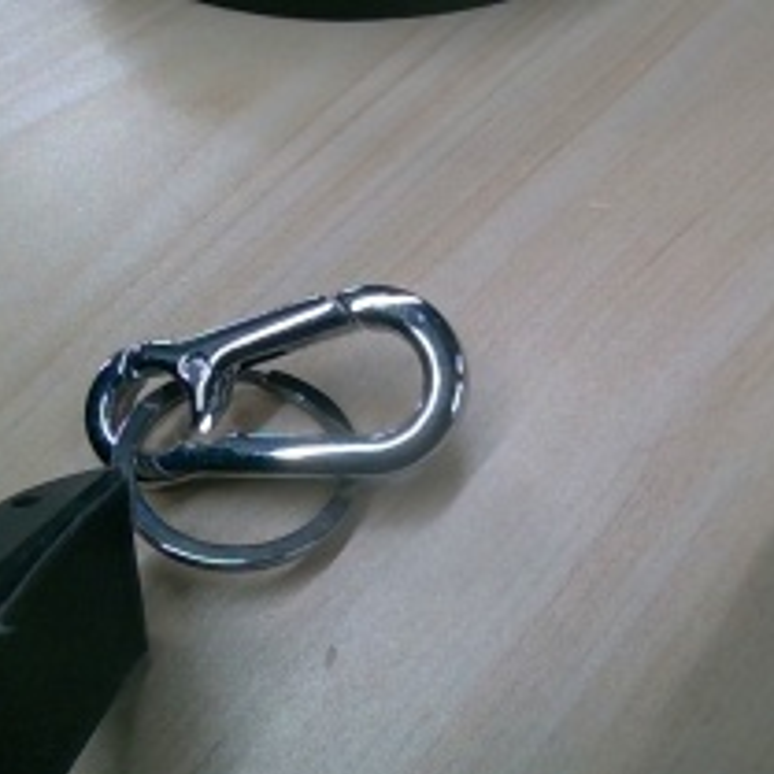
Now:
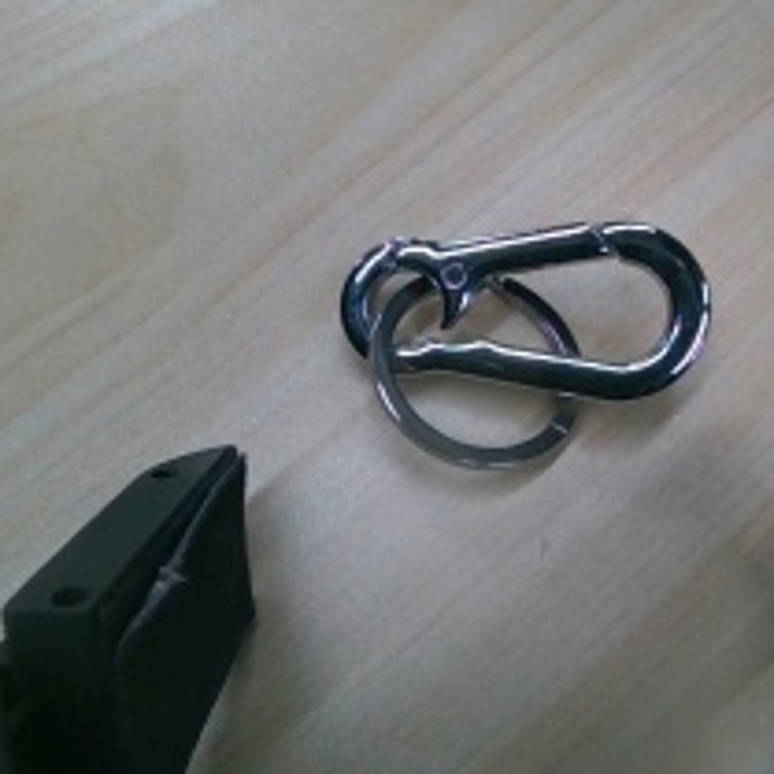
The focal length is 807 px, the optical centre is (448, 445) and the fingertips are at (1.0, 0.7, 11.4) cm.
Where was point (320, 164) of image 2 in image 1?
[81, 287]
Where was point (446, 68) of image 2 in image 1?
[212, 178]
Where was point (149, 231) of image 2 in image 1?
out of view
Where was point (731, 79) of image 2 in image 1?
[499, 150]
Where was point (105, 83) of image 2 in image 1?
out of view
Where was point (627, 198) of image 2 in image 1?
[402, 274]
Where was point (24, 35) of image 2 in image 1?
out of view
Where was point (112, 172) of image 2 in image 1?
out of view
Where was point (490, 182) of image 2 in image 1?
[259, 279]
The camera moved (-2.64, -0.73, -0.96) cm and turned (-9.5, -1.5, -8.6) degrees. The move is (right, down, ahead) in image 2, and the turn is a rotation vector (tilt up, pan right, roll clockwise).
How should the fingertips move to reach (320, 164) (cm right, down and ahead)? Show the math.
Match in image 1: (81, 287)
Lens distortion: small
Corrected for the turn = (81, 287) rotated by (9.5, 1.5, 8.6) degrees = (126, 90)
Shift in x = 126 − 320 = -194 px
Pixels from centre = 126 − 448 = -322 px
Depth = (focal length × move right − pixels from centre × move ahead) ÷ shift = (807 × (-2.64) − (-322) × (-0.96)) ÷ (-194) = (-2130.48 − 309.12) ÷ (-194) = -2439.6 ÷ (-194) = 12.6 cm
Right of the camera = (x − centre x) × depth ÷ focal length = (320 − 448) × 12.6 ÷ 807 = -2.0 cm
Down from the camera = (y − centre y) × depth ÷ focal length = (164 − 445) × 12.6 ÷ 807 = -4.4 cm
Offset = (right, down, depth) − fingertips = (-2.0, -4.4, 12.6) − (1.0, 0.7, 11.4) = (-3.0, -5.1, 1.2) cm
Between the fingers? no
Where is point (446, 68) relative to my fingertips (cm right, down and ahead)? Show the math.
Match in image 1: (212, 178)
Lens distortion: small
Corrected for the turn = (212, 178) rotated by (9.5, 1.5, 8.6) degrees = (273, -12)
Shift in x = 273 − 446 = -173 px
Pixels from centre = 273 − 448 = -175 px
Depth = (focal length × move right − pixels from centre × move ahead) ÷ shift = (807 × (-2.64) − (-175) × (-0.96)) ÷ (-173) = (-2130.48 − 168) ÷ (-173) = -2298.48 ÷ (-173) = 13.3 cm
Right of the camera = (x − centre x) × depth ÷ focal length = (446 − 448) × 13.3 ÷ 807 = 0.0 cm
Down from the camera = (y − centre y) × depth ÷ focal length = (68 − 445) × 13.3 ÷ 807 = -6.2 cm
Offset = (right, down, depth) − fingertips = (0.0, -6.2, 13.3) − (1.0, 0.7, 11.4) = (-1.0, -6.9, 1.9) cm
Between the fingers? no
